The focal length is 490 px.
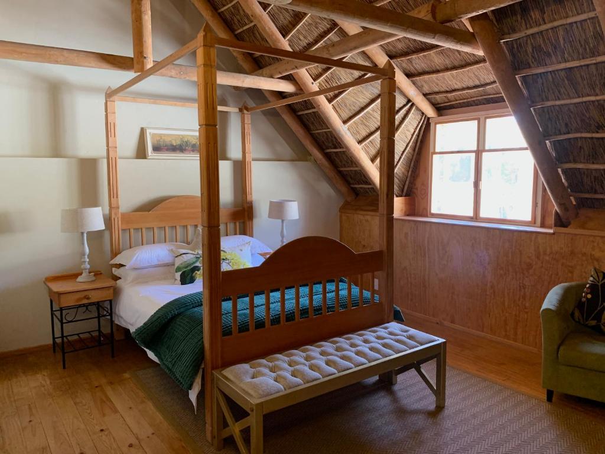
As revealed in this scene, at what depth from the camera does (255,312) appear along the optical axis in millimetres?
3127

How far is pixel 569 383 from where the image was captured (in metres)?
3.00

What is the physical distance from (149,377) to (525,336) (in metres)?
2.95

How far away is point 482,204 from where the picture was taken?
4.67 m

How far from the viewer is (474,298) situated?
14.4 feet

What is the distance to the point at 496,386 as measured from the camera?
337 cm

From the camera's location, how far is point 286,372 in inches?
98.0

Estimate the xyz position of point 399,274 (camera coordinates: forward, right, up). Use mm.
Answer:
(5055, 993, -486)

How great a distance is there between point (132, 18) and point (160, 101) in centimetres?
72

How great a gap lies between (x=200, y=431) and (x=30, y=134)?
2.73 meters

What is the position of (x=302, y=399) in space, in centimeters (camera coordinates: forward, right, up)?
(238, 0, -83)

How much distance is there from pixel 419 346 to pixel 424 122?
275cm

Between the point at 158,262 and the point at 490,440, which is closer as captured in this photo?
the point at 490,440

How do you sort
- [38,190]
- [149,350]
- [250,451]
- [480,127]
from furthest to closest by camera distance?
[480,127] > [38,190] > [149,350] > [250,451]

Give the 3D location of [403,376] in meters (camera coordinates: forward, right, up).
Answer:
(3.54, 0.73, -1.07)

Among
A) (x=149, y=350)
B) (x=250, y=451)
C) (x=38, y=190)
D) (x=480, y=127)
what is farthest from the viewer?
(x=480, y=127)

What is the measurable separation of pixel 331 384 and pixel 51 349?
268 centimetres

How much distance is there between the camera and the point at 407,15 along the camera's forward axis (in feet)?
9.80

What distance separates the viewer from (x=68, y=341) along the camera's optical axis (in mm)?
4082

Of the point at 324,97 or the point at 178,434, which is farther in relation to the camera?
the point at 324,97

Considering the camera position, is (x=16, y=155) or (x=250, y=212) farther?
(x=250, y=212)

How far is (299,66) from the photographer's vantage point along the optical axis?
13.3 ft

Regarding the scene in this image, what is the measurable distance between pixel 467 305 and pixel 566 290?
4.01 ft
